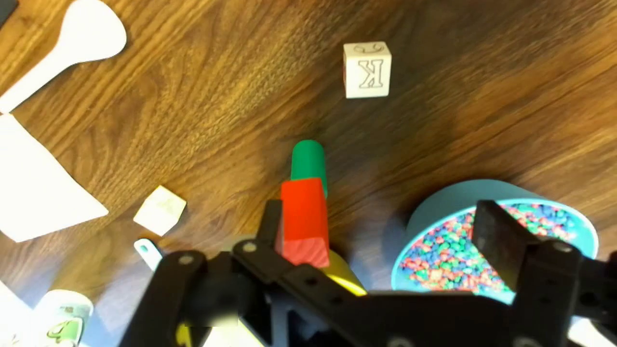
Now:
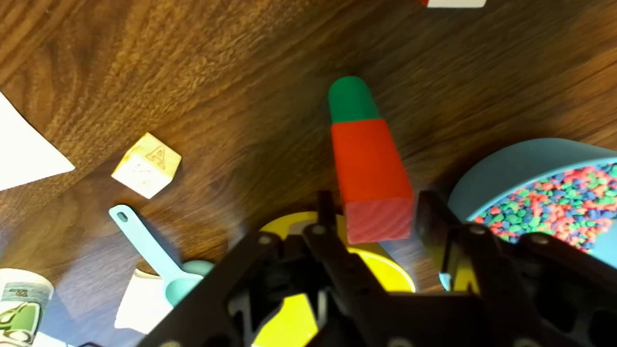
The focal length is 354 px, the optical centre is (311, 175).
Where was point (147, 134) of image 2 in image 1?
[160, 186]
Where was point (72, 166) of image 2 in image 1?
[106, 211]
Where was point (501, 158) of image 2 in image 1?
[438, 198]
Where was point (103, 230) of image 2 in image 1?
[130, 259]
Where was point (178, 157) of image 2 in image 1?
[183, 203]
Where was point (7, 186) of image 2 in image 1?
[60, 227]
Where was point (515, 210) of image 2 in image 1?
[456, 239]
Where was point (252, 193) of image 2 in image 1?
[244, 228]
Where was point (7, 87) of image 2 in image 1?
[61, 158]
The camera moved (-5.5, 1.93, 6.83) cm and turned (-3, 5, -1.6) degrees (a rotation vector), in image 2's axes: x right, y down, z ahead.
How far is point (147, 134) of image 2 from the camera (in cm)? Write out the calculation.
In image 1: (160, 186)
Lens distortion: small
Corrected for the turn = (160, 186) rotated by (3, -5, 1.6) degrees = (122, 163)
Disparity in y = 163 - 134 = 29 px
Pixels from centre = 163 - 175 = -12 px
Depth = (focal length * move down - pixels from centre * move ahead) / disparity = (354 * 1.93 - (-12) * 6.83) / 29 = (683.22 - (-81.96)) / 29 = 765.18 / 29 = 26.4 cm
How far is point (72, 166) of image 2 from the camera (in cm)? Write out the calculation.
In image 1: (106, 211)
Lens distortion: small
Corrected for the turn = (106, 211) rotated by (3, -5, 1.6) degrees = (63, 187)
Disparity in y = 187 - 166 = 21 px
Pixels from centre = 187 - 175 = 12 px
Depth = (focal length * move down - pixels from centre * move ahead) / disparity = (354 * 1.93 - 12 * 6.83) / 21 = (683.22 - 81.96) / 21 = 601.26 / 21 = 28.6 cm
